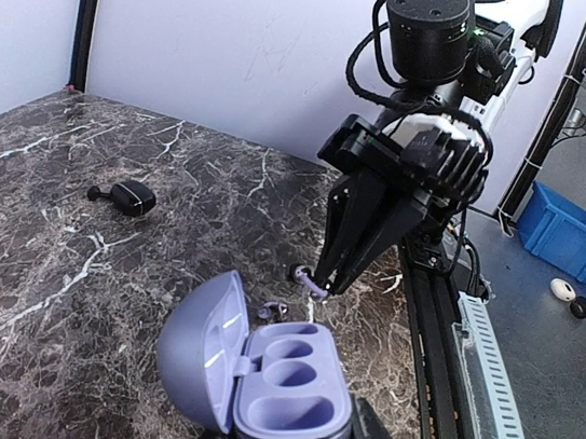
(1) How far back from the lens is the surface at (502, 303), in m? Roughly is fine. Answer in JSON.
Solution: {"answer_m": 0.47}
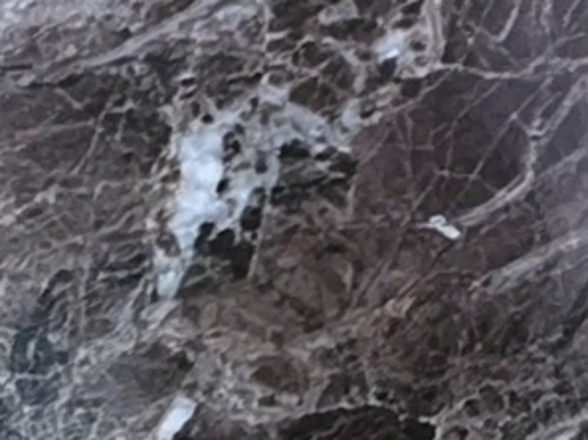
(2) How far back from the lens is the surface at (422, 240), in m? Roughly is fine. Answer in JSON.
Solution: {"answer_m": 0.10}
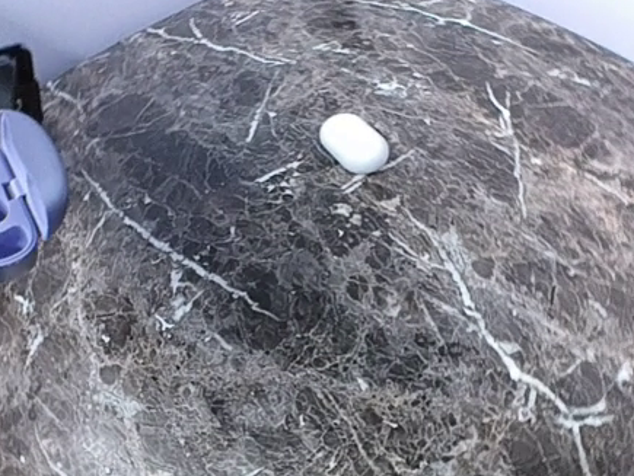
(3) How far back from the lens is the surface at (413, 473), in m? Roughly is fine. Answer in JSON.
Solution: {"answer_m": 0.24}
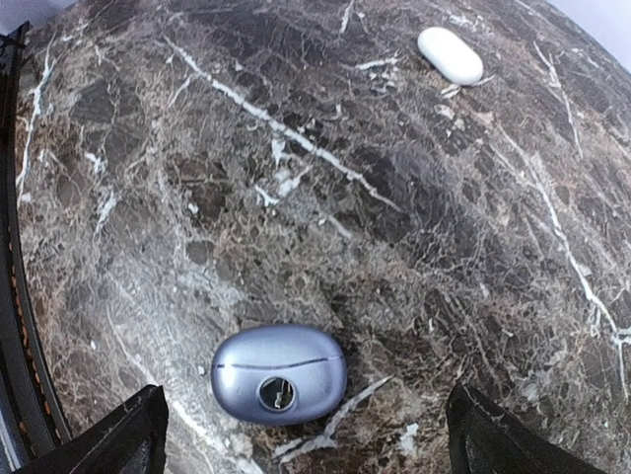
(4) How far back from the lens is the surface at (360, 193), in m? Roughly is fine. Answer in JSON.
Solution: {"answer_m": 0.20}
